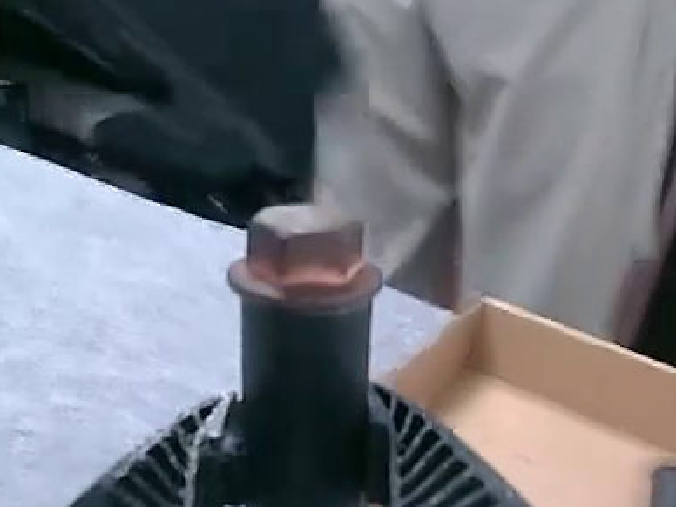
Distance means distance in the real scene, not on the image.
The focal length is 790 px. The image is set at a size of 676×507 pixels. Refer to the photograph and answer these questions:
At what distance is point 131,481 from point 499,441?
28.0cm

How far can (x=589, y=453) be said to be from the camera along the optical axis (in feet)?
1.16

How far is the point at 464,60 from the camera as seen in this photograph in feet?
2.16

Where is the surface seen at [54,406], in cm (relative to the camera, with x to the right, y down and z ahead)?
(-12.1, 6.6, 34.2)

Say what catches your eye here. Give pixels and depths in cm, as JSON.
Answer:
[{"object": "black sleeve", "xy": [307, 392], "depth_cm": 10.9}, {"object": "copper bolt", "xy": [305, 255], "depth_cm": 10.5}]

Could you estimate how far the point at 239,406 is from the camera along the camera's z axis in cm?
12.0

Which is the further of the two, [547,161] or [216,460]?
[547,161]

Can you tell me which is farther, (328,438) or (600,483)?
(600,483)

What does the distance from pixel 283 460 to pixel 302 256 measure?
0.03m

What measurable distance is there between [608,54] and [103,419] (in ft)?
1.56

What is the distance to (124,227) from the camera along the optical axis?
0.51 metres

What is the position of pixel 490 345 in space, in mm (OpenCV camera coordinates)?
(79, 48, 408)

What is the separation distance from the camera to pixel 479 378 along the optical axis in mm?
404

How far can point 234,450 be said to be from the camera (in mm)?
115

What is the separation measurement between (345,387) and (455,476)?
0.02 m

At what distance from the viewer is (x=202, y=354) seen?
1.273ft

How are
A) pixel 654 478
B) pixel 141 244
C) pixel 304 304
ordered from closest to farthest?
pixel 304 304
pixel 654 478
pixel 141 244

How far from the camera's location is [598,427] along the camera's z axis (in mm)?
374
